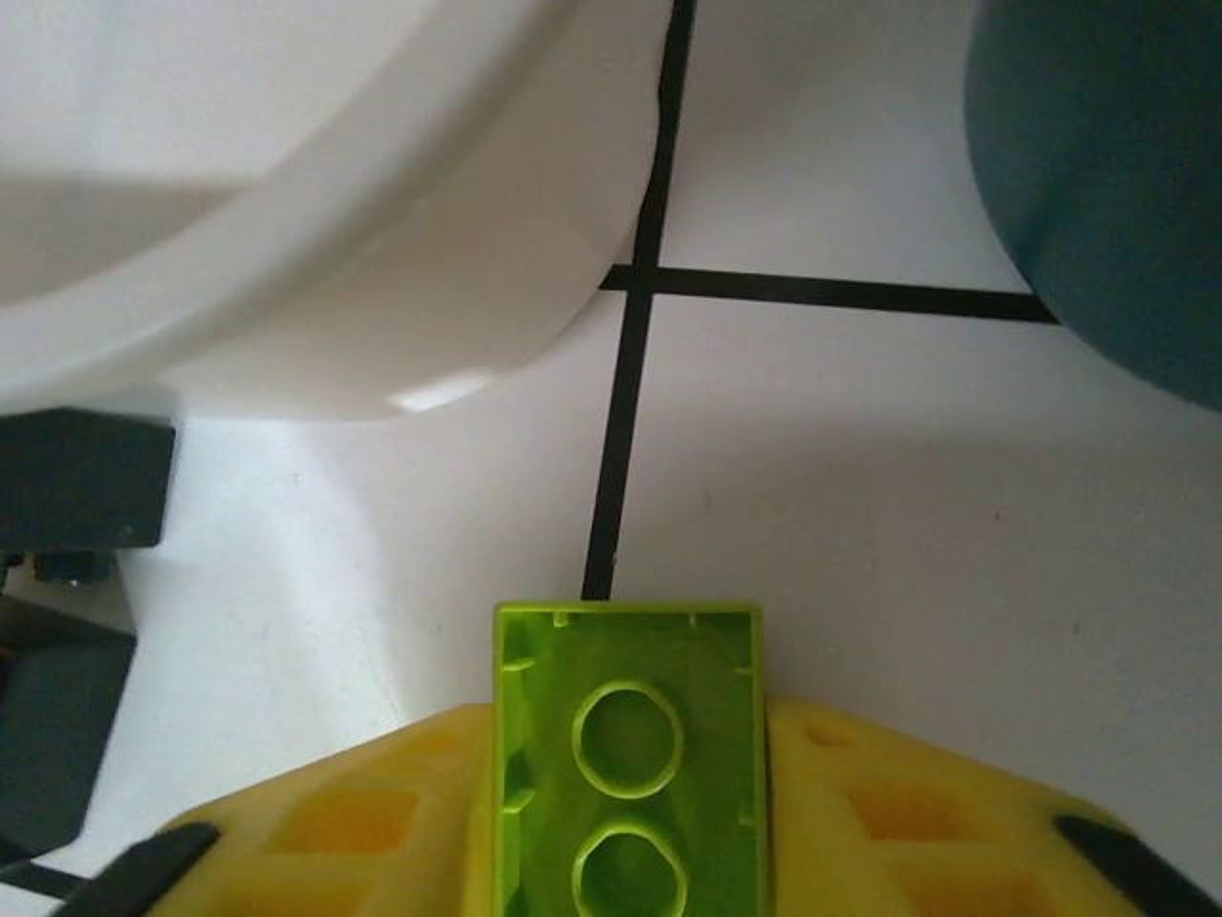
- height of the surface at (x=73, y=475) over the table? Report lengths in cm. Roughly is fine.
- 2 cm
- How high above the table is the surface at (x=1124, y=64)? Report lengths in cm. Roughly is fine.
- 5 cm
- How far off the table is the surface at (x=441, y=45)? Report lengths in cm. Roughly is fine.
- 6 cm
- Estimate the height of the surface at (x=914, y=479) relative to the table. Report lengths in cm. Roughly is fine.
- 0 cm
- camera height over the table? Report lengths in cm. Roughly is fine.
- 10 cm
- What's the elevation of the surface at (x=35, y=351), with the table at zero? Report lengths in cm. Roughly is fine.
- 6 cm
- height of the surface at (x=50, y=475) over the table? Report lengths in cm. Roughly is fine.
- 2 cm
